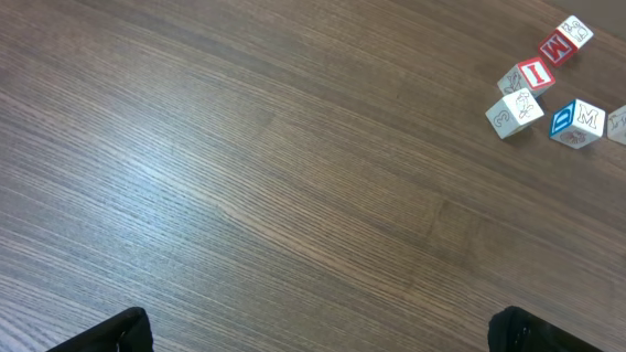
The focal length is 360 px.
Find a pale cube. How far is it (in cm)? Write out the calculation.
Pixel: (516, 110)
Opposite edges: (503, 96), (524, 128)
Size in the image = √((524 - 503)² + (128 - 96)²) = 38 px
Physical size ≈ 3.3 cm
Distance from the camera = focal length × physical size / size in the image = 360 × 3.3 / 38 = 31.3 cm
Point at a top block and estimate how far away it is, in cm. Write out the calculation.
Pixel: (572, 34)
Opposite edges: (554, 30), (576, 52)
Size in the image = √((576 - 554)² + (52 - 30)²) = 31 px
Physical size ≈ 3.0 cm
Distance from the camera = focal length × physical size / size in the image = 360 × 3.0 / 31 = 34.8 cm
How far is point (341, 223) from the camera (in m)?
0.287
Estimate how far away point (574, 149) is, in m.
0.347
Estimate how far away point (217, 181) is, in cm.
28.1
